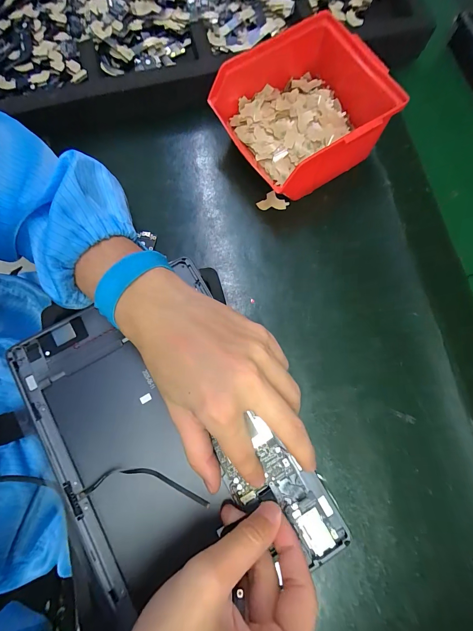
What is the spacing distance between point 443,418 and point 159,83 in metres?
0.42

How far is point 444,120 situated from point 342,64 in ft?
0.79

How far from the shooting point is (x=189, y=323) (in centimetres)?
18.7

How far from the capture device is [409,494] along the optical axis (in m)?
0.24

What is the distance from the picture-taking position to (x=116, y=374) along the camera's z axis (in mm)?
236

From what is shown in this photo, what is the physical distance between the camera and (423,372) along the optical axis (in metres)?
0.26

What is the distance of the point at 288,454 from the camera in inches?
8.70

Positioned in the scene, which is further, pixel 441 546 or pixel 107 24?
pixel 107 24

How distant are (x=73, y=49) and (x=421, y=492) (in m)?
0.54

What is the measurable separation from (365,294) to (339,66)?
0.22 metres

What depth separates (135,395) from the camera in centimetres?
23.2

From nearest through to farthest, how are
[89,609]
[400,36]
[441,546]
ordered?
[89,609] < [441,546] < [400,36]

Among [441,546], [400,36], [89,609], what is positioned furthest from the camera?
[400,36]

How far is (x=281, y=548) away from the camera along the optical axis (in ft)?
0.62

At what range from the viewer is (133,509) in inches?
8.42

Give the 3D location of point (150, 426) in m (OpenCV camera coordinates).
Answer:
(-0.069, 0.089, 0.228)

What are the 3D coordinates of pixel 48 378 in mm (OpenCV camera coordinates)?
(-152, 51, 232)

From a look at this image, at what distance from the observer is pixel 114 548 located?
0.674 feet

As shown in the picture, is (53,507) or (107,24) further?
(53,507)

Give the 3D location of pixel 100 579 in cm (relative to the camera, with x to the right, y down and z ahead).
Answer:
(-9.5, 18.5, 19.9)

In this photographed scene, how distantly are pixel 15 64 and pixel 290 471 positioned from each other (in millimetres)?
484

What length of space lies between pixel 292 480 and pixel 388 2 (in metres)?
0.49

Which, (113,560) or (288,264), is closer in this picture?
(113,560)
